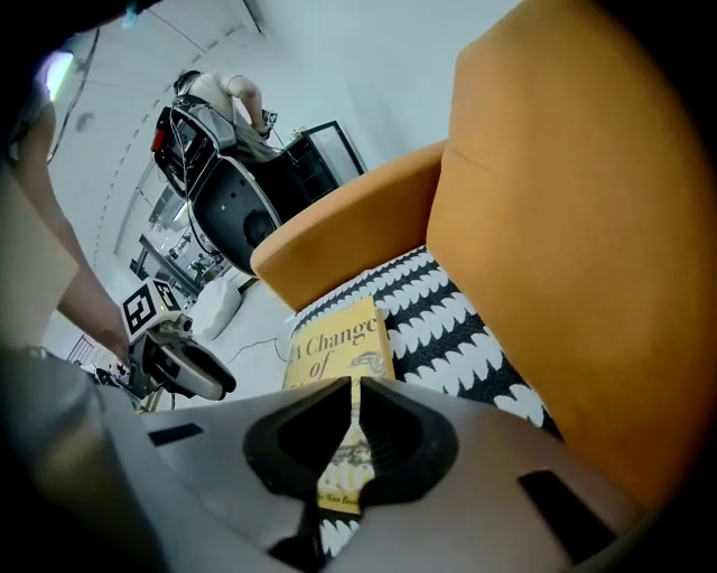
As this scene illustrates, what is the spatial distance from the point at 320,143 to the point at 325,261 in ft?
5.07

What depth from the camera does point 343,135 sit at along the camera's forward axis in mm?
1201

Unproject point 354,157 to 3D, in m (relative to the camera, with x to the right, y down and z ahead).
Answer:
(-0.047, -1.187, 1.320)

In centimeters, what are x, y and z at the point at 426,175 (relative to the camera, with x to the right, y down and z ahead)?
(12.0, -20.4, 26.3)

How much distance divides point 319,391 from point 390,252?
307mm

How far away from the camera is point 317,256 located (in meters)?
0.34

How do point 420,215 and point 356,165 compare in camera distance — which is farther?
point 356,165

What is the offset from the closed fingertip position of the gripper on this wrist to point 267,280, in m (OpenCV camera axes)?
(-0.200, -0.069, 0.246)

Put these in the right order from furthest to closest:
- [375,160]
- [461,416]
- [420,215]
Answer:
[375,160], [420,215], [461,416]

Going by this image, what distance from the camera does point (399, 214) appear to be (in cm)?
30.2

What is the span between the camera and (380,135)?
815mm

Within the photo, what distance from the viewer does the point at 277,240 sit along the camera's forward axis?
317 mm

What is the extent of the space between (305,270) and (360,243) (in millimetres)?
129

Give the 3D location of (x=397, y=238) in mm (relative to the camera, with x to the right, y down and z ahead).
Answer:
(75, -99, 331)

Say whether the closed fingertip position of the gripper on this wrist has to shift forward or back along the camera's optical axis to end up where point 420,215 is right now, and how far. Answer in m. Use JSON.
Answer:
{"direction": "forward", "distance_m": 0.197}

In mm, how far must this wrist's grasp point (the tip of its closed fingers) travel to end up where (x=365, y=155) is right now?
1581

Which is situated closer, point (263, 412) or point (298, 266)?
point (263, 412)

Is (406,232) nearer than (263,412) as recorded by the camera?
No

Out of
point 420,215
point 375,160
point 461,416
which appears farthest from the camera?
point 375,160

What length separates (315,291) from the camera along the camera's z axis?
0.39 meters

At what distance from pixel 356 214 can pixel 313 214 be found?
0.08 metres

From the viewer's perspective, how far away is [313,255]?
13.13 inches

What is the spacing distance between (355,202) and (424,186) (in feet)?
0.42

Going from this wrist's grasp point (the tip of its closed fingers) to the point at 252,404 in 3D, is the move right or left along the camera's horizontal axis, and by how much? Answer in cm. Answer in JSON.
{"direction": "left", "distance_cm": 3.9}

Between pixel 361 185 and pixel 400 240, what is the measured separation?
0.429 feet

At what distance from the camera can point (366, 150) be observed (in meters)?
1.12

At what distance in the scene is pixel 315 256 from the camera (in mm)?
336
